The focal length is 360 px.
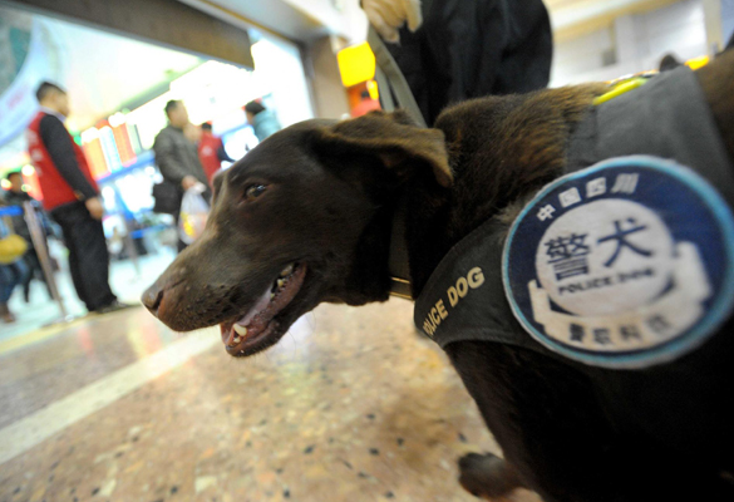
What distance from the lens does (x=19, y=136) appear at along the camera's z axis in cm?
600

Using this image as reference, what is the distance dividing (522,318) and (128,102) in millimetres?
11124

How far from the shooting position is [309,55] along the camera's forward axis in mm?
6641

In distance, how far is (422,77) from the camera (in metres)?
1.59

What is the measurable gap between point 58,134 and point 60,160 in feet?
0.73

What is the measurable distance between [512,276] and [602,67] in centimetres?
1657

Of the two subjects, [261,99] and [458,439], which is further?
[261,99]

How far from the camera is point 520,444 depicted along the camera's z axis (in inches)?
24.7

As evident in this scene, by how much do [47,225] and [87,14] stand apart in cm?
431

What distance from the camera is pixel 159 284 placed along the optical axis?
95cm

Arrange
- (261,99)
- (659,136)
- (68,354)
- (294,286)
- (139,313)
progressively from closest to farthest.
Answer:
(659,136), (294,286), (68,354), (139,313), (261,99)

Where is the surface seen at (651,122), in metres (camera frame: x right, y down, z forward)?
(0.37, -0.17, 0.47)

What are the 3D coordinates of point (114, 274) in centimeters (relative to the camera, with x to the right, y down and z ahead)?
(-578, 53, 821)

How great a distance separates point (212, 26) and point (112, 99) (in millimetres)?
5497

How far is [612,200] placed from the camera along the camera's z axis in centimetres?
45

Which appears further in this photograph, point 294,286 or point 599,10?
point 599,10

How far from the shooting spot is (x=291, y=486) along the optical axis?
99 cm

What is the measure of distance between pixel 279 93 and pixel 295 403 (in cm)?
667

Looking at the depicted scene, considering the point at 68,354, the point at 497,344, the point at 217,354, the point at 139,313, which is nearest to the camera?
the point at 497,344

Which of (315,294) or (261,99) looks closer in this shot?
(315,294)

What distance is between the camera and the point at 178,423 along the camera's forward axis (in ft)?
4.63

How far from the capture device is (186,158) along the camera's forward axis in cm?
362

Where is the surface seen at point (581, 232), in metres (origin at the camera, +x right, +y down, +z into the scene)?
(0.28, -0.02, 0.46)
